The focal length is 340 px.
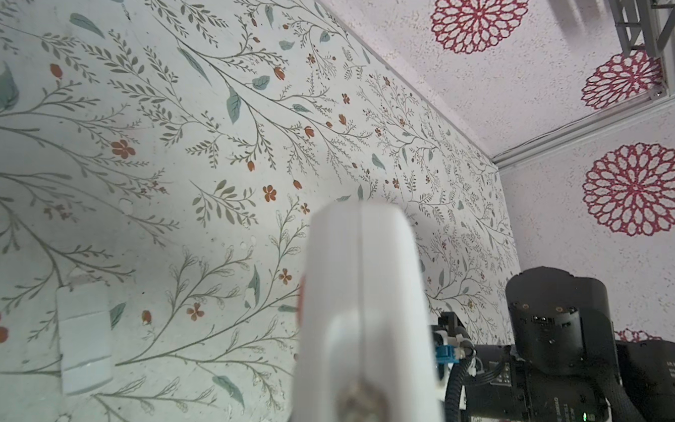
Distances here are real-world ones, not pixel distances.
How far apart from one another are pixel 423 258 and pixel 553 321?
28.1cm

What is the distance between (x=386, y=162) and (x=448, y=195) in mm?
190

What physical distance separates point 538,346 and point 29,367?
32.5 centimetres

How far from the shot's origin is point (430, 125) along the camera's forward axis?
673mm

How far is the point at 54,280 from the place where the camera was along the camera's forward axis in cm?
22.5

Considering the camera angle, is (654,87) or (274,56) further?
(654,87)

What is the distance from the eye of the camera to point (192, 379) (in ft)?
0.859

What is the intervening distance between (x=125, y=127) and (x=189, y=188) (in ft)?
0.206

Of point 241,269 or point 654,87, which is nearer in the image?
point 241,269

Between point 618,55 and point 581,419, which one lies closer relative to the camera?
point 581,419

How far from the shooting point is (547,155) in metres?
0.874

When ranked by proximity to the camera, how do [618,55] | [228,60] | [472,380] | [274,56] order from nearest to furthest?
1. [472,380]
2. [228,60]
3. [274,56]
4. [618,55]

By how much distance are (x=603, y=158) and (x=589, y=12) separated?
14.38 inches

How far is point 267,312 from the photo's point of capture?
315mm

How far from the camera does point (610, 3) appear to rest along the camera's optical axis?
440mm

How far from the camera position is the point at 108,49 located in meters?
0.282

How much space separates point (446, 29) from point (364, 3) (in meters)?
0.161

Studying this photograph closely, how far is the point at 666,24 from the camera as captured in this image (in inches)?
18.99

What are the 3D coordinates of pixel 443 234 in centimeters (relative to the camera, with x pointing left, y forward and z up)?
(-18.7, 58.5, -3.9)

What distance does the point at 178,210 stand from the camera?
0.287 m

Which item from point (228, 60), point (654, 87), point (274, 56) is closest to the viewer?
point (228, 60)

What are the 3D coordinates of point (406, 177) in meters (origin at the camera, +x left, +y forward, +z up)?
(-0.115, 0.550, 0.053)

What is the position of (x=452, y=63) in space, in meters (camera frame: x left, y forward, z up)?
(-0.240, 0.670, 0.288)
